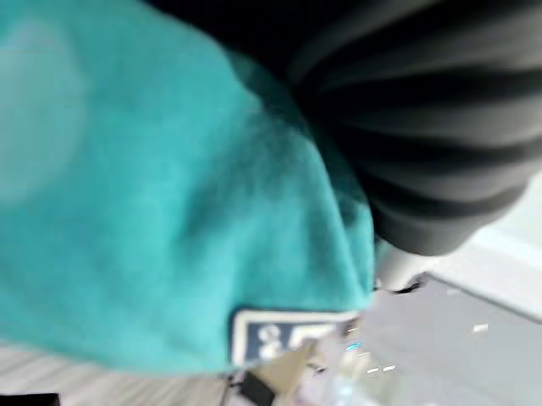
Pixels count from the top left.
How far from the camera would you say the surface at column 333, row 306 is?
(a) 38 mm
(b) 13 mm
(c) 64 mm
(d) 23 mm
(c) 64 mm
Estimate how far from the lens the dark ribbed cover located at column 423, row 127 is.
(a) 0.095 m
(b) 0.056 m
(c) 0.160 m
(b) 0.056 m
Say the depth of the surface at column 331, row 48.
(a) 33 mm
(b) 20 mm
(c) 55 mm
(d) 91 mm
(c) 55 mm
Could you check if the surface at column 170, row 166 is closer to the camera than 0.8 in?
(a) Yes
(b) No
(b) No
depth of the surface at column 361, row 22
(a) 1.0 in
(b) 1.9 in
(b) 1.9 in
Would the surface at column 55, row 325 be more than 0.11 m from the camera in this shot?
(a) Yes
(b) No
(b) No
